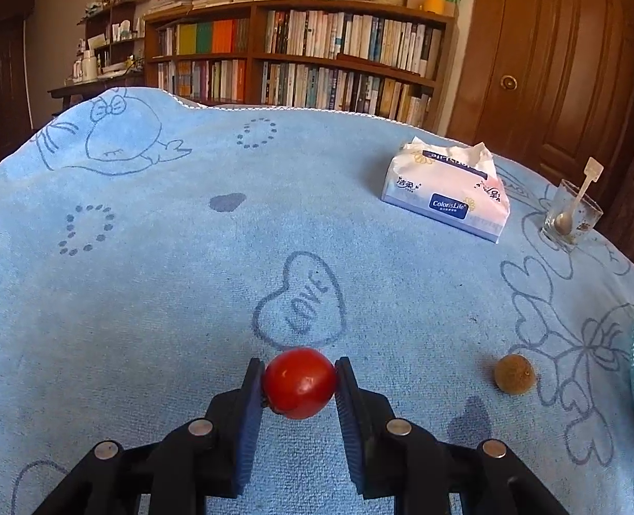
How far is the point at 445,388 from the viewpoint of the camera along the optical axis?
0.16 m

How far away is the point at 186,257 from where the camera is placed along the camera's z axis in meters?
0.21

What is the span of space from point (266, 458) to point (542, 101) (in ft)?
4.78

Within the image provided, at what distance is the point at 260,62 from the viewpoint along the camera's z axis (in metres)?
1.25

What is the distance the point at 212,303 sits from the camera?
0.18 meters

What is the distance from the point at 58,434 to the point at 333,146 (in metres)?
0.39

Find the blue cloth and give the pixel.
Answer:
[147, 281]

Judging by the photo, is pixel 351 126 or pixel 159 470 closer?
pixel 159 470

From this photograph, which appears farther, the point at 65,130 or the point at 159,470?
the point at 65,130

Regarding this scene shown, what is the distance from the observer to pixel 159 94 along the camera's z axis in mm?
363

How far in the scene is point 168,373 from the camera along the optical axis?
14.4 centimetres

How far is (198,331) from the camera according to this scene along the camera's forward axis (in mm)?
167

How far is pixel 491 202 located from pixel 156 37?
2.00 metres

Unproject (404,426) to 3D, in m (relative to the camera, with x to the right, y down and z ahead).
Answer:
(0.025, 0.045, 0.076)

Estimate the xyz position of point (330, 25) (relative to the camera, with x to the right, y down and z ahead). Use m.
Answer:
(0.067, -0.948, 1.044)

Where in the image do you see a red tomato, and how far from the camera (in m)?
[300, 383], 0.104 m

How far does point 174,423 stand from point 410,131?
1.553 feet

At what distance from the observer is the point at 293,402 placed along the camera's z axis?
0.10 metres

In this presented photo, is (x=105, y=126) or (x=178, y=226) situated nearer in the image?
(x=178, y=226)
